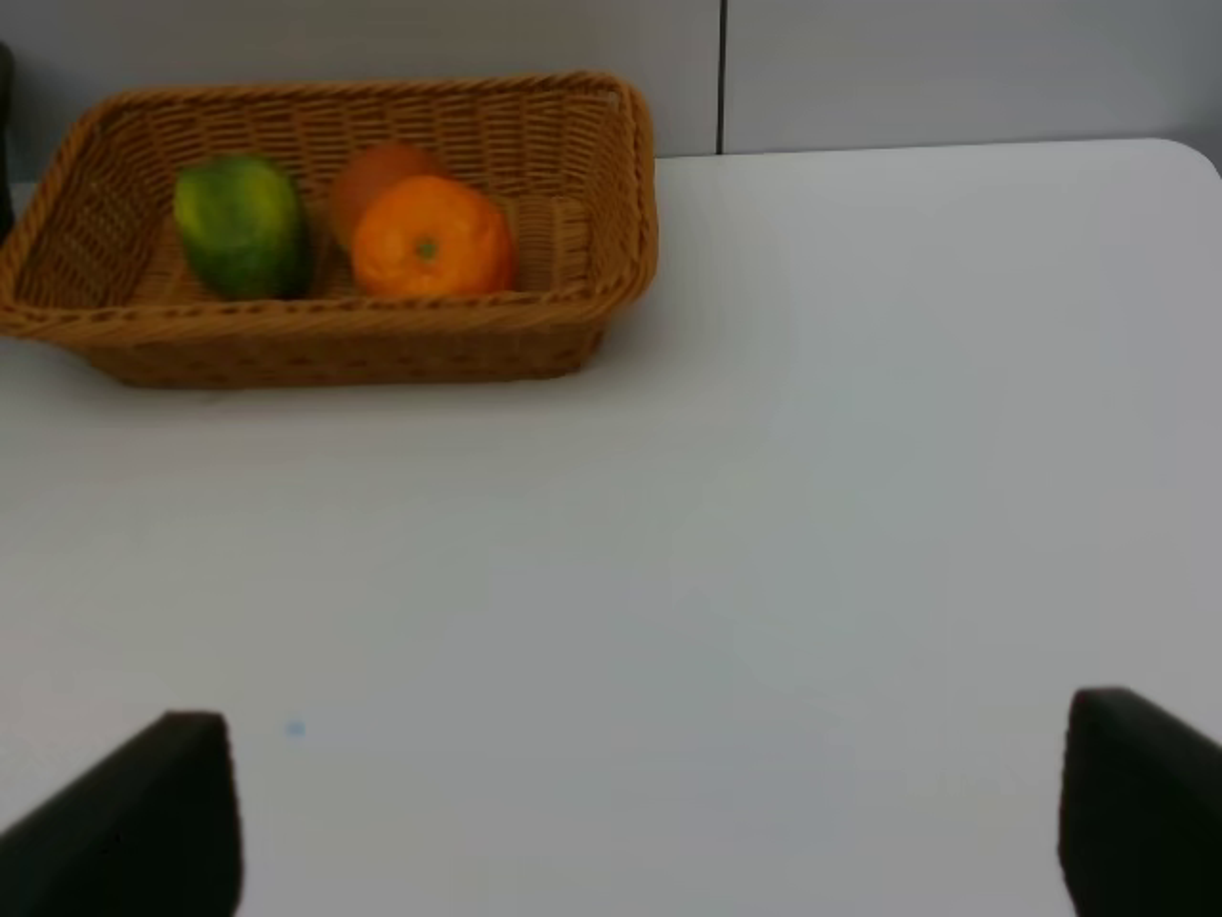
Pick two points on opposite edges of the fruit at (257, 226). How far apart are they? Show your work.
Physical size ≈ 5.8 cm
Opposite edges: (179, 233), (307, 222)
Size in pixels = √((307 - 179)² + (233 - 222)²) = 128 px
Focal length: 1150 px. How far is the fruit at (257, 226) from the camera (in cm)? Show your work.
Distance = focal length × physical size / size in pixels = 1150 × 5.8 / 128 = 52.1 cm
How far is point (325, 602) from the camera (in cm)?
46.8
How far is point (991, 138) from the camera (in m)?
0.68
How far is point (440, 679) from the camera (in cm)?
44.0
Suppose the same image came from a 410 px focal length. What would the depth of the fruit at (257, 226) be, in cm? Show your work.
Distance = focal length × physical size / size in pixels = 410 × 5.8 / 128 = 18.6 cm
